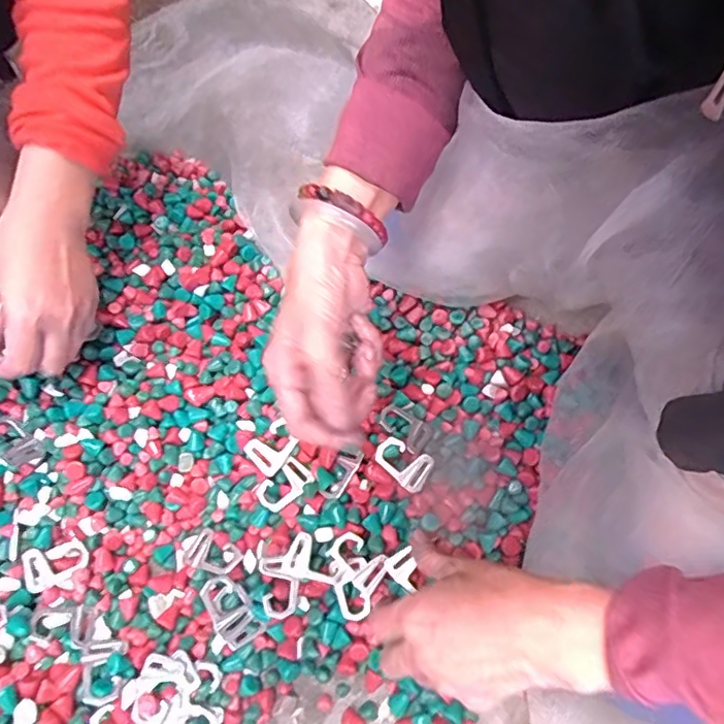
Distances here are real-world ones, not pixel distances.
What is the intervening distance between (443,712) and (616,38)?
1.316 ft

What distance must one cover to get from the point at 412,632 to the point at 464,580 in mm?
41

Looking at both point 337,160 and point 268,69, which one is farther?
point 268,69

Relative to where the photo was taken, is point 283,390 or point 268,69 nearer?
point 283,390

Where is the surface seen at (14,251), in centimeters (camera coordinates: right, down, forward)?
(-23.5, -7.5, 39.4)

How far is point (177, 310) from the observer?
51.3 centimetres

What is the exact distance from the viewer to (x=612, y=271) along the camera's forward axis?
0.285m

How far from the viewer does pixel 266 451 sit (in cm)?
44.4

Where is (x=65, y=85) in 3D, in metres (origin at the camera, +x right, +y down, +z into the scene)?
(-0.203, -0.190, 0.399)

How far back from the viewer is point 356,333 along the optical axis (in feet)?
1.239

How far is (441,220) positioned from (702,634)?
0.299 metres

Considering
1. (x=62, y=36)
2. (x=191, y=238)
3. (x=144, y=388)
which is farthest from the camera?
(x=191, y=238)

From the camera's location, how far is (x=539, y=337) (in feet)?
1.646

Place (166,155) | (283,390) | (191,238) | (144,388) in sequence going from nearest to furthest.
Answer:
1. (283,390)
2. (144,388)
3. (191,238)
4. (166,155)

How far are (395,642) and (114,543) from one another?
0.751 feet

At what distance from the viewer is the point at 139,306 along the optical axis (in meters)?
0.500

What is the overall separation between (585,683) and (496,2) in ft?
1.035

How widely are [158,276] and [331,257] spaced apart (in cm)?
23.0

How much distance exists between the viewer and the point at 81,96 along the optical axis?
404mm

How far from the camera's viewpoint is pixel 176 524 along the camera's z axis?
0.455 meters

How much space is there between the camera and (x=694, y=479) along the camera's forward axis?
35.1cm

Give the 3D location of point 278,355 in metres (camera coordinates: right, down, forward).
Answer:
(-0.051, -0.004, 0.355)
